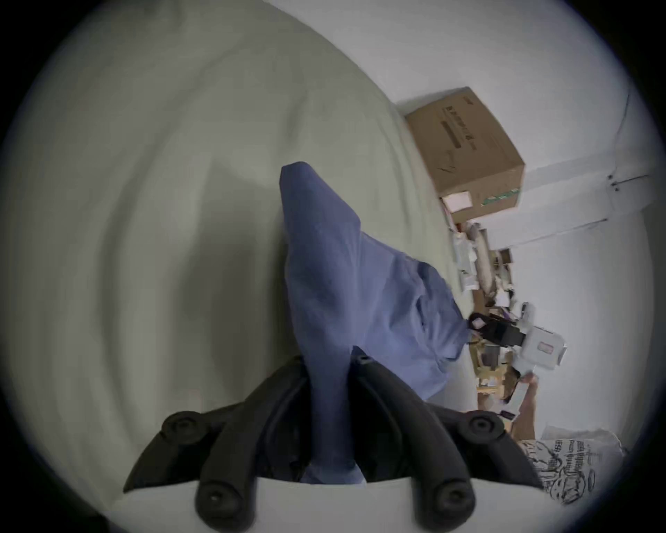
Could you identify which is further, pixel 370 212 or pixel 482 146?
pixel 482 146

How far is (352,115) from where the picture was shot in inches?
11.95

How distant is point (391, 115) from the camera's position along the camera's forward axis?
0.63m

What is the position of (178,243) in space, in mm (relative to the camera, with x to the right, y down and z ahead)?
(-85, -13, 86)

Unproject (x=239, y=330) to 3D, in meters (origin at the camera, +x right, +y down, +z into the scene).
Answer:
(-0.055, 0.037, 0.103)

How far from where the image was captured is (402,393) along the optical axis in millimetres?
62

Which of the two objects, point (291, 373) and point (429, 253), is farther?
point (429, 253)

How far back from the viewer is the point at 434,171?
0.83m

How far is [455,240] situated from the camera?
75.4 centimetres

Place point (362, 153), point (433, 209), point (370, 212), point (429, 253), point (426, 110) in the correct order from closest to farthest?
point (370, 212) → point (362, 153) → point (429, 253) → point (433, 209) → point (426, 110)

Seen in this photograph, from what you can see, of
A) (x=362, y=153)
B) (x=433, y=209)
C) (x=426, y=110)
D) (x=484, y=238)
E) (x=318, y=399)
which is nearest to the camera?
(x=318, y=399)

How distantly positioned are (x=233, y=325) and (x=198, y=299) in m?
0.03

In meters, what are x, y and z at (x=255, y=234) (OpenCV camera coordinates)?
(-0.052, -0.022, 0.125)

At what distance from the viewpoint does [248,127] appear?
0.435 ft

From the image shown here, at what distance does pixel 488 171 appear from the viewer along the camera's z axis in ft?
2.12

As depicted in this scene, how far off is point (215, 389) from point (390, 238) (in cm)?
26.2

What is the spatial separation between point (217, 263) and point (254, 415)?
0.275ft

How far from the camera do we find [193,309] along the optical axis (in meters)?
0.09

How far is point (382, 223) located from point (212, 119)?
234 mm

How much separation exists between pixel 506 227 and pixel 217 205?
3.33m

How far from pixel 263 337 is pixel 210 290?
4.3cm

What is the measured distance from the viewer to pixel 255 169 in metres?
0.13
